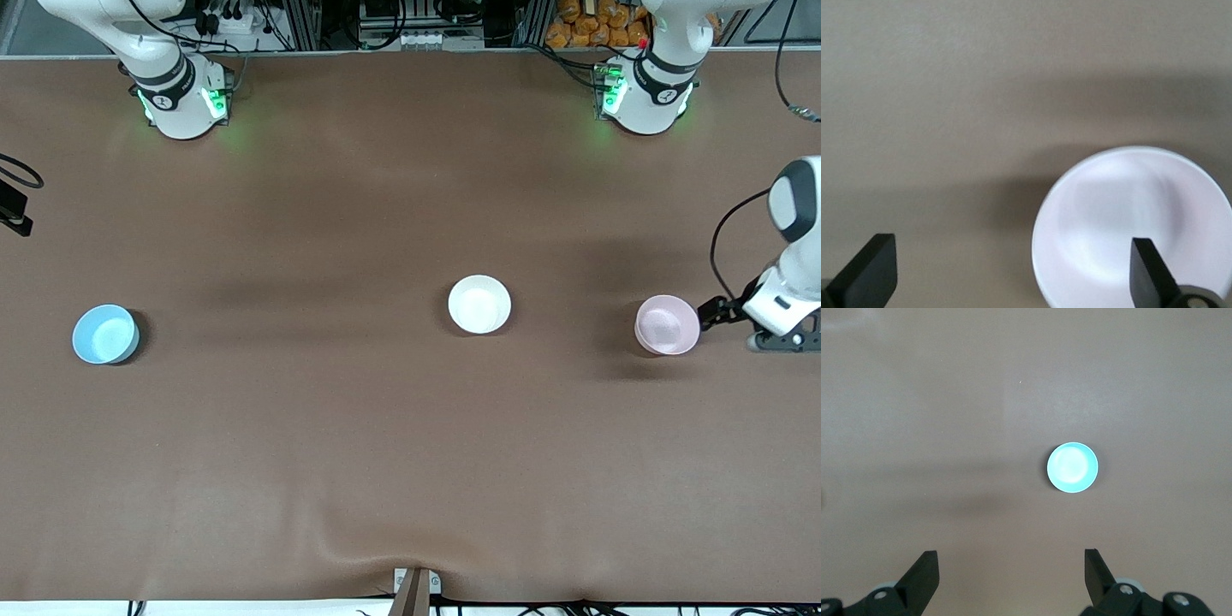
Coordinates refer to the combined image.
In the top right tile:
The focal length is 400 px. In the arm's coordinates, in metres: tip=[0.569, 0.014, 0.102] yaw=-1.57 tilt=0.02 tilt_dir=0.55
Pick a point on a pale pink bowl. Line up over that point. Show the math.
Pale pink bowl: pixel (1119, 230)
Going straight down, the gripper lands at: (1025, 190)
Offset right in the image: about 0.063 m
Offset up in the image: about -0.029 m
Image right, in the arm's axes = (cos(yaw), sin(yaw)) = (cos(-1.57), sin(-1.57)) = (0.001, -1.000)
Image up, in the arm's axes = (-sin(yaw), cos(yaw)) = (1.000, 0.001)
Move = offset right * image right + offset up * image up = 0.063 * (0.001, -1.000) + (-0.029) * (1.000, 0.001) = (-0.029, -0.063) m
Goal = tip + move = (0.569, 0.014) + (-0.029, -0.063) = (0.540, -0.049) m
Distance to move = sqrt((-0.029)^2 + (-0.063)^2) = 0.069 m
Lined up already (within 0.02 m)? 0.069 >= 0.02, so no
